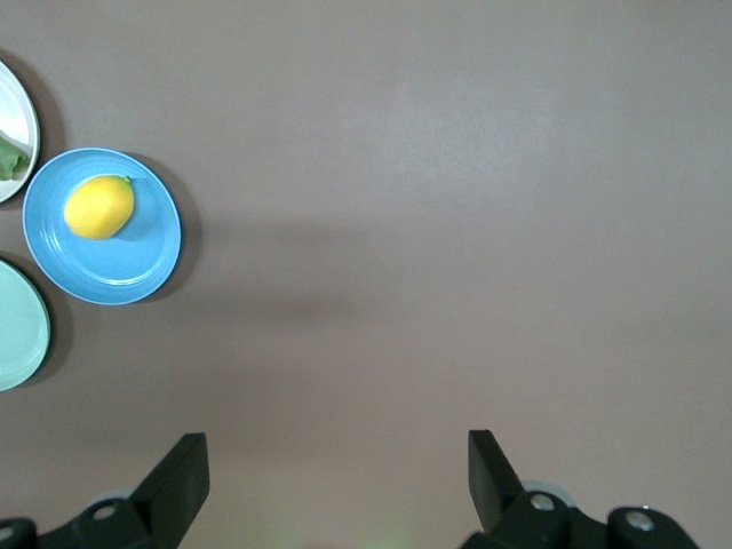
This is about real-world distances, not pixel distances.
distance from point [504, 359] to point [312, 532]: 39.6 cm.
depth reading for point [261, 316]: 60.4 cm.
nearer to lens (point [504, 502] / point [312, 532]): Point [504, 502].
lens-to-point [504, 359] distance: 61.3 cm.
